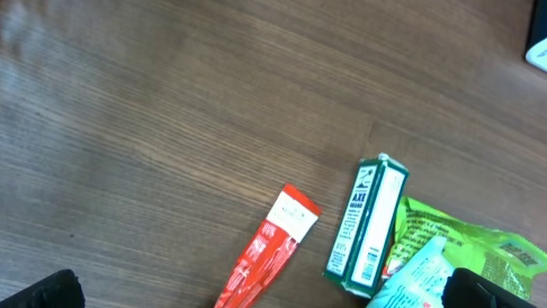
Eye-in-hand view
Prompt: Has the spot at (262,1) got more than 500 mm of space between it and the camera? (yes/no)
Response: no

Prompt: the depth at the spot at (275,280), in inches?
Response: roughly 10.4 in

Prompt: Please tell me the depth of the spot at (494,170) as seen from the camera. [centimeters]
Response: roughly 33.6 cm

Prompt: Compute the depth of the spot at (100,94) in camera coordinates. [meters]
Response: roughly 0.247 m

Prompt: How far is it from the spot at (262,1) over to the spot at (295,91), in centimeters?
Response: roughly 7.6 cm

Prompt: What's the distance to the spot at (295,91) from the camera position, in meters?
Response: roughly 0.289 m

